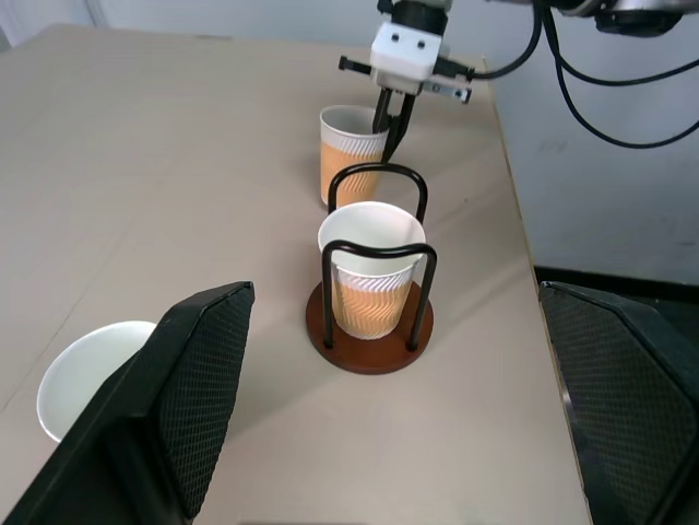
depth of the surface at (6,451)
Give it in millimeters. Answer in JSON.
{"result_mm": 284}
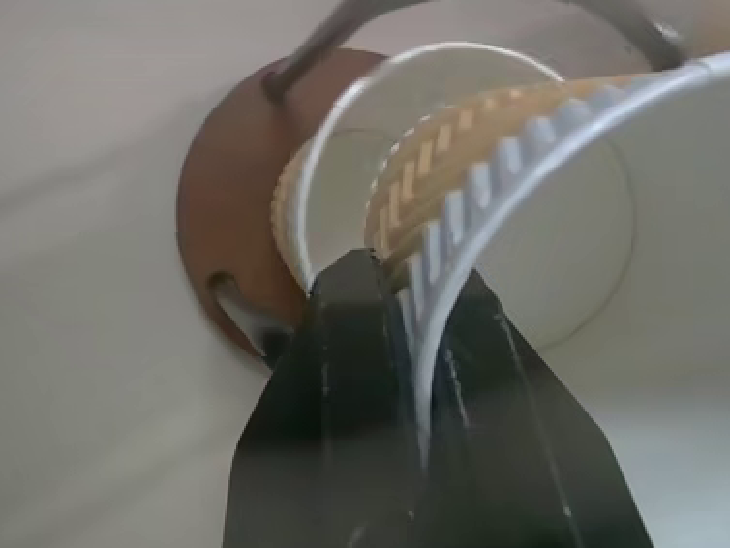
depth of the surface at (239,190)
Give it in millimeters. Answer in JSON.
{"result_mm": 233}
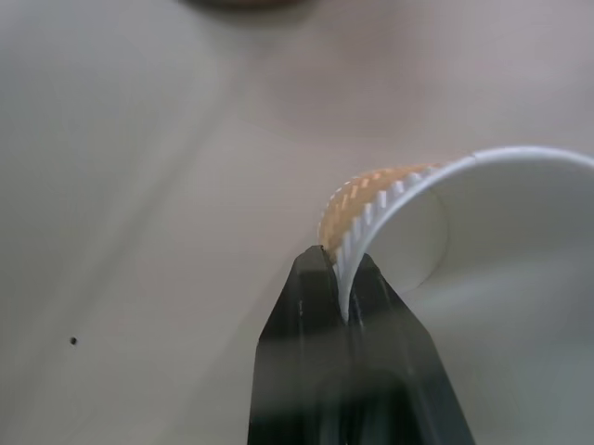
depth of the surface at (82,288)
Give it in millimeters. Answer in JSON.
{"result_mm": 144}
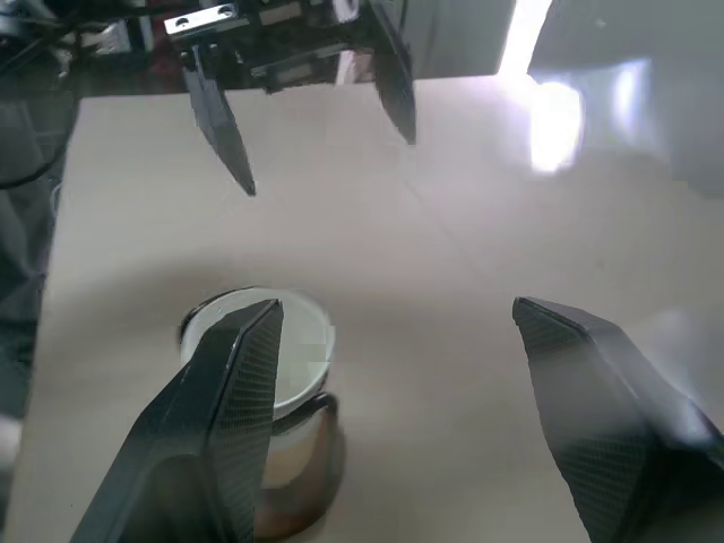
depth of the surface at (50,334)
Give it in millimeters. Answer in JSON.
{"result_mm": 351}
